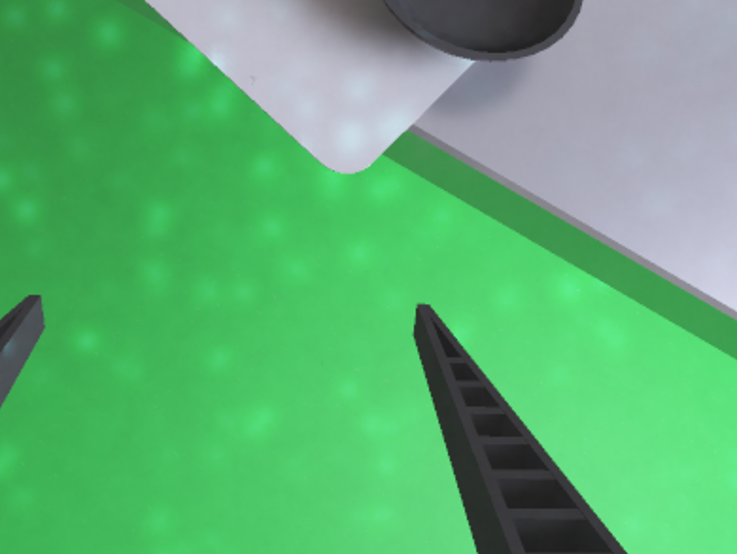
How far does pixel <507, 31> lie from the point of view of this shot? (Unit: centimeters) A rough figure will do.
Approximately 27 cm.
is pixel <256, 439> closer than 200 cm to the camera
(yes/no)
Yes.
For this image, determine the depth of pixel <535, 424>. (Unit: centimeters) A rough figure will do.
Depth: 107 cm.
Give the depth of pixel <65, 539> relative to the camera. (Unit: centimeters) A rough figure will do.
Roughly 88 cm from the viewpoint.
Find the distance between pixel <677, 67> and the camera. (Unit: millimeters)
Depth: 289 mm.
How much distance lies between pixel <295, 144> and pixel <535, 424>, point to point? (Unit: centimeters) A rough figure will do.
It comes to 56 cm.
